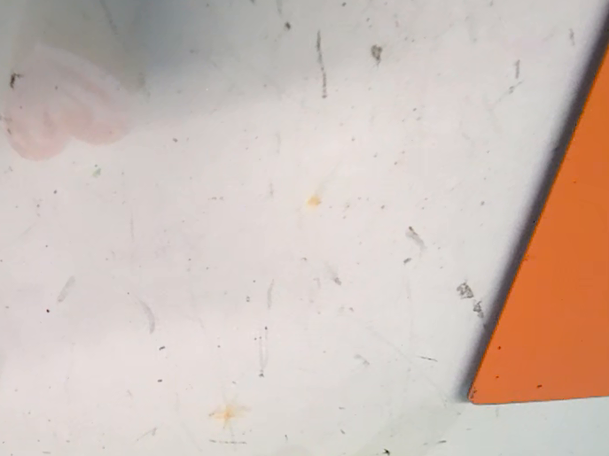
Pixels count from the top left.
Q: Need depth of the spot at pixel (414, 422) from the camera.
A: 29.3 centimetres.
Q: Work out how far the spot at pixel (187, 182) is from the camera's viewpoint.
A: 19.0 centimetres.
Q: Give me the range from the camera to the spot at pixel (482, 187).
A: 22.5 centimetres.
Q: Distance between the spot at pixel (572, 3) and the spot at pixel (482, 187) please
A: 5.5 centimetres.
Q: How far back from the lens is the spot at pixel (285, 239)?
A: 21.4 centimetres.
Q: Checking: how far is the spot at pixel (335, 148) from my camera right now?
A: 19.9 centimetres.
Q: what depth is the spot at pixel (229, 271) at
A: 21.4 centimetres.
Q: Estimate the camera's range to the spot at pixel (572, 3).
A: 19.7 centimetres.
